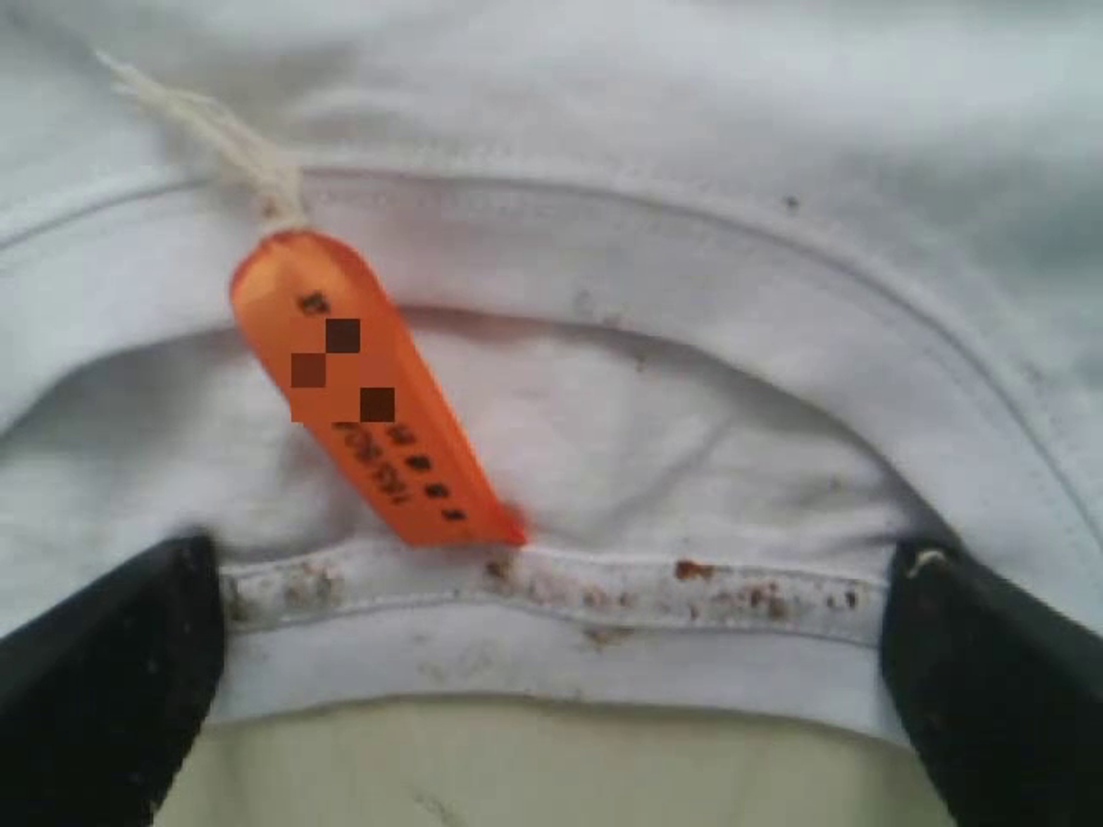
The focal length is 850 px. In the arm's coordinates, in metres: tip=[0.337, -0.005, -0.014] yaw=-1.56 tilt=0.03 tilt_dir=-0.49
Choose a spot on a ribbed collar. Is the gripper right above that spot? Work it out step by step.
Ribbed collar: pixel (569, 605)
Going straight down, the gripper lands at: (559, 578)
Gap right in the image ≈ 0.002 m
Gap up in the image ≈ -0.005 m
Image right, in the arm's axes = (cos(yaw), sin(yaw)) = (cos(-1.56), sin(-1.56)) = (0.011, -1.000)
Image up, in the arm's axes = (-sin(yaw), cos(yaw)) = (1.000, 0.011)
Move = gap right * image right + gap up * image up = 0.002 * (0.011, -1.000) + (-0.005) * (1.000, 0.011) = (-0.005, -0.002) m
Target = tip + move = (0.337, -0.005) + (-0.005, -0.002) = (0.332, -0.007) m
Distance to move = sqrt((-0.005)^2 + (-0.002)^2) = 0.005 m
Lined up (within 0.02 m)? 0.005 < 0.02, so yes
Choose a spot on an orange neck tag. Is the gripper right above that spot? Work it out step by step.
Orange neck tag: pixel (373, 397)
Going straight down, the gripper lands at: (559, 578)
Gap right in the image ≈ -0.024 m
Gap up in the image ≈ 0.032 m
Image right, in the arm's axes = (cos(yaw), sin(yaw)) = (cos(-1.56), sin(-1.56)) = (0.011, -1.000)
Image up, in the arm's axes = (-sin(yaw), cos(yaw)) = (1.000, 0.011)
Move = gap right * image right + gap up * image up = -0.024 * (0.011, -1.000) + 0.032 * (1.000, 0.011) = (0.032, 0.024) m
Target = tip + move = (0.337, -0.005) + (0.032, 0.024) = (0.369, 0.019) m
Distance to move = sqrt(0.032^2 + 0.024^2) = 0.040 m
Lined up (within 0.02 m)? 0.040 >= 0.02, so no
